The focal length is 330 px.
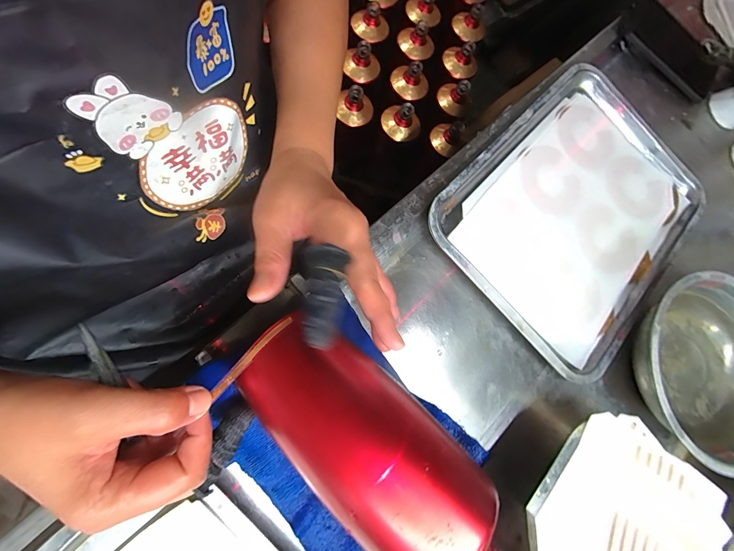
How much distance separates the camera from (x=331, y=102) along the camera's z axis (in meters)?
0.290

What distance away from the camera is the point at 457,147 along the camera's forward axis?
603mm

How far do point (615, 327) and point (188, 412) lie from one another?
42.8 centimetres

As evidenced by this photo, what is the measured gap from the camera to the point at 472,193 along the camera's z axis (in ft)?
1.206

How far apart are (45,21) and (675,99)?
0.736 metres

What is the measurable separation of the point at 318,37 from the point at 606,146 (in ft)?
1.259

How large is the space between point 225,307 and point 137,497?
0.198 m

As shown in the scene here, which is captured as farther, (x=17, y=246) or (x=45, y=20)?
(x=17, y=246)

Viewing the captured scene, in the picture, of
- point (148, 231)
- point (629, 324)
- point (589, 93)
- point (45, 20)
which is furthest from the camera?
point (589, 93)

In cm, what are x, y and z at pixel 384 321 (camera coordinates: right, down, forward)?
(1.1, 3.0, 20.8)

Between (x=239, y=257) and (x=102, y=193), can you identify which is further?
(x=239, y=257)

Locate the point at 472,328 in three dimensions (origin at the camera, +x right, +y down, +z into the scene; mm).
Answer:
(111, 55, 344)

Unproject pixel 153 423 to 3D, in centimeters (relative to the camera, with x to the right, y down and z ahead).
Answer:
(-10.9, 7.6, 16.7)

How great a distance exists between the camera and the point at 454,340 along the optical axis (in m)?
0.337

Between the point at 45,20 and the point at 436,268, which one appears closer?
the point at 45,20

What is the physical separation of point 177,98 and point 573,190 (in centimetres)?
42.2

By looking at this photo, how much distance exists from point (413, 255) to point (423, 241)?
0.020 meters

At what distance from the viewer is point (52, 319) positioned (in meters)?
0.255

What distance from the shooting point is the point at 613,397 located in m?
0.364

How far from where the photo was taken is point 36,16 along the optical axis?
119 millimetres

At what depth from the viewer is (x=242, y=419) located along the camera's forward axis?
0.711ft

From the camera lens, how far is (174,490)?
0.570 ft

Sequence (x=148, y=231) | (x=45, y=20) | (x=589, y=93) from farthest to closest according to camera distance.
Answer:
(x=589, y=93) → (x=148, y=231) → (x=45, y=20)
